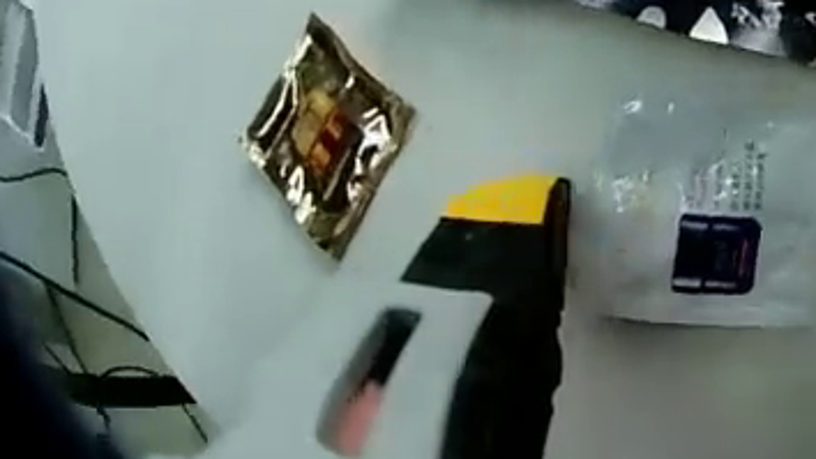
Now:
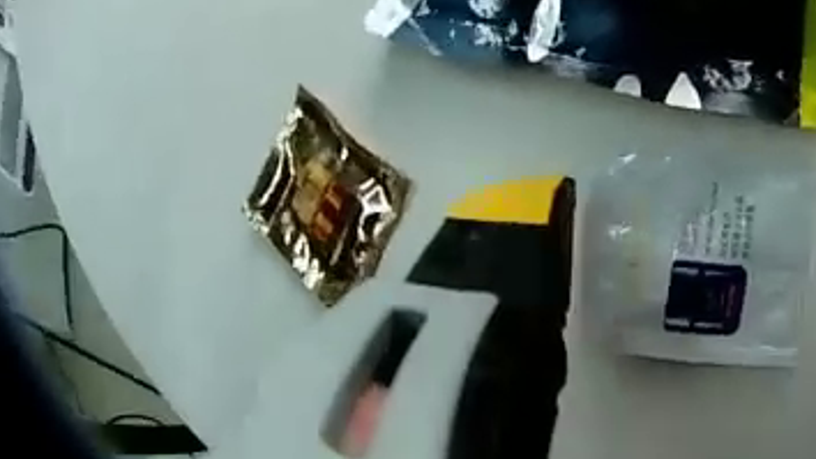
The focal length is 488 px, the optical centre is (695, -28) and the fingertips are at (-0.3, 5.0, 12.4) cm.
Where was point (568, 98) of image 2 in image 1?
[588, 28]
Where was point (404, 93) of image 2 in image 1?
[420, 19]
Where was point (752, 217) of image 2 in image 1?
[764, 166]
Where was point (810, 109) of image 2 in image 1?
out of view
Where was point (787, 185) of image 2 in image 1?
[805, 131]
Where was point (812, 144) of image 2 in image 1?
out of view
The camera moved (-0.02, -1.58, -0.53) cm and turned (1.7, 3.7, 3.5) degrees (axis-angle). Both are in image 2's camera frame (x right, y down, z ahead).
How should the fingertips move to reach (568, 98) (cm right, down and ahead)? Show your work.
In image 1: (588, 28)
Lens distortion: too large to triangulate
Estimated depth ≈ 14.6 cm
Right of the camera ≈ -4.0 cm
Down from the camera ≈ 3.9 cm
From the fingertips = (right, down, depth) − fingertips = (-4.0, 3.9, 14.6) − (-0.3, 5.0, 12.4) = (-3.7, -1.1, 2.2) cm
Would the fingertips close on that exact spot? no
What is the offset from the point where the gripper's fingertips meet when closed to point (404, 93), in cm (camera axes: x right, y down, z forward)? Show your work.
In image 1: (420, 19)
Lens distortion: too large to triangulate
Estimated depth ≈ 14.3 cm
Right of the camera ≈ -10.0 cm
Down from the camera ≈ 4.2 cm
From the fingertips = (right, down, depth) − fingertips = (-10.0, 4.2, 14.3) − (-0.3, 5.0, 12.4) = (-9.7, -0.8, 1.9) cm
Would the fingertips close on that exact spot? no
